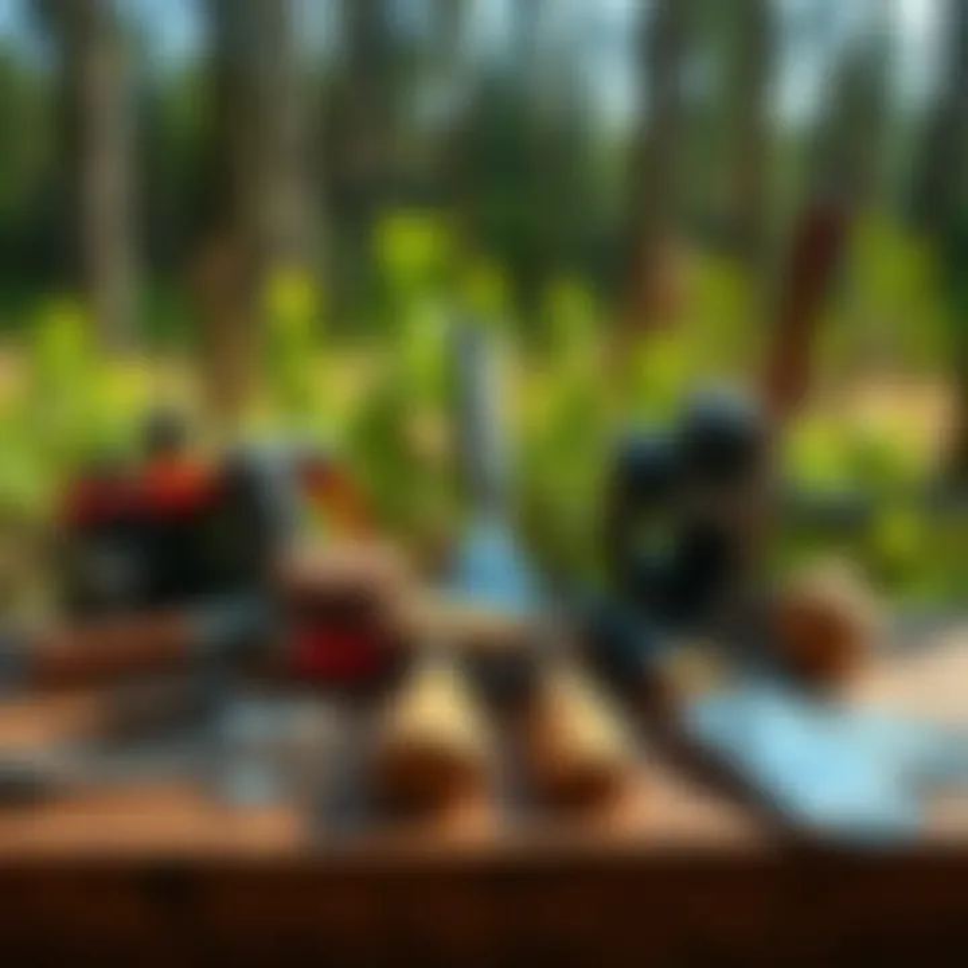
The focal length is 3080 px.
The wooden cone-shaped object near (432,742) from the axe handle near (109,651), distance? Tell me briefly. About 0.24 m.
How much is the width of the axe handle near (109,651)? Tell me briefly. Approximately 0.03 m.
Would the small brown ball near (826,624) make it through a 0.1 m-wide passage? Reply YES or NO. YES
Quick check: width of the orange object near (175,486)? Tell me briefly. The orange object near (175,486): about 0.04 m.
